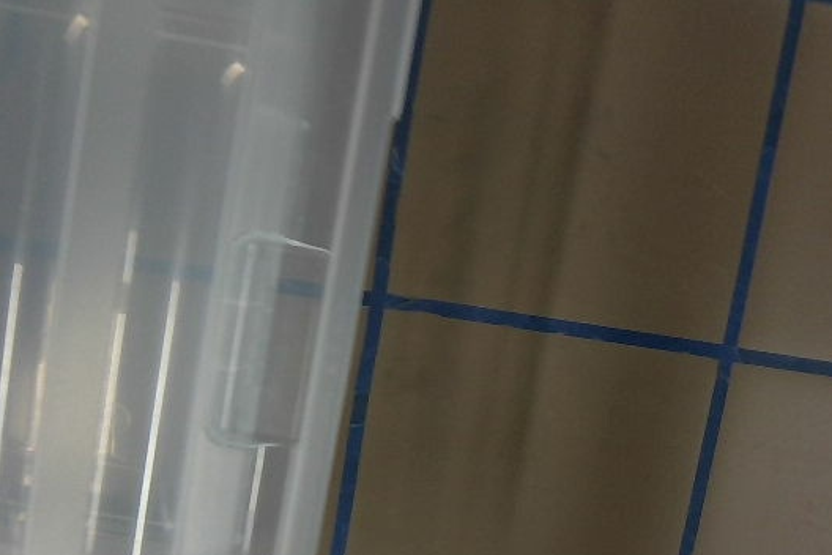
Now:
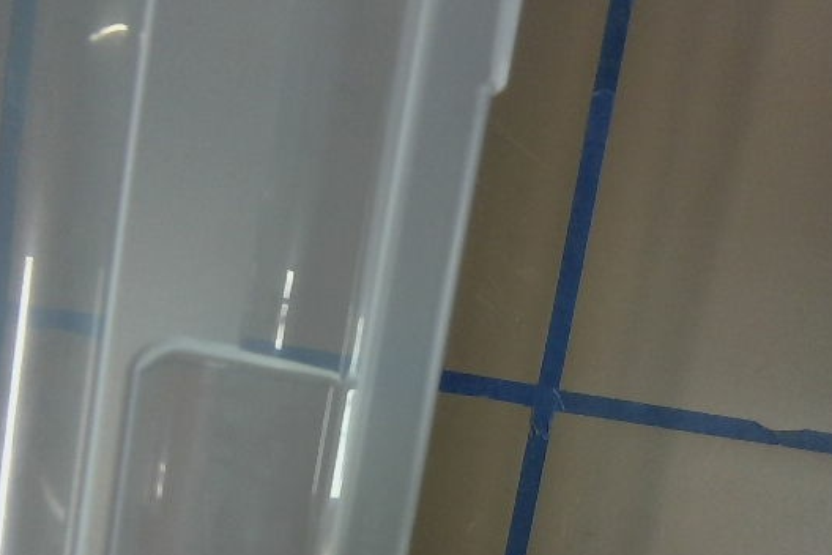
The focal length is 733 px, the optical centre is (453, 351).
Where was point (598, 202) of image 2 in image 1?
[763, 220]
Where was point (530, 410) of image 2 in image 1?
[717, 362]
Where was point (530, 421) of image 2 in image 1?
[717, 369]
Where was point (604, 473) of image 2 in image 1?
[767, 405]
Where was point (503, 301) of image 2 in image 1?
[700, 288]
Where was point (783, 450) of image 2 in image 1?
out of view
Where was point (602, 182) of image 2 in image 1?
[766, 206]
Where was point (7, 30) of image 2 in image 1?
[390, 120]
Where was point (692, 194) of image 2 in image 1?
[827, 213]
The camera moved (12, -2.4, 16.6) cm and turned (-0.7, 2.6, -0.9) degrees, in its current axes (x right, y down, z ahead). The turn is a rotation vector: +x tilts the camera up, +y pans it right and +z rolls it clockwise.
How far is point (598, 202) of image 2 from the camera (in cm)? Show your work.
Same point in image 1: (763, 220)
Lens distortion: small
With the camera's turn undone = (763, 220) rotated by (0.7, -2.6, 0.9) degrees = (727, 218)
Parallax in x = 727 - 598 = 129 px
Pixels from centre = 727 - 453 = 274 px
Depth = (focal length * move right - pixels from centre * move ahead) / parallax = (733 * 12 - 274 * 16.6) / 129 = (8796 - 4548.4) / 129 = 4247.6 / 129 = 32.9 cm
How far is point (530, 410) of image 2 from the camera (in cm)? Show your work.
Same point in image 1: (717, 362)
Lens distortion: small
With the camera's turn undone = (717, 362) rotated by (0.7, -2.6, 0.9) degrees = (680, 357)
Parallax in x = 680 - 530 = 150 px
Pixels from centre = 680 - 453 = 227 px
Depth = (focal length * move right - pixels from centre * move ahead) / parallax = (733 * 12 - 227 * 16.6) / 150 = (8796 - 3768.2) / 150 = 5027.8 / 150 = 33.5 cm
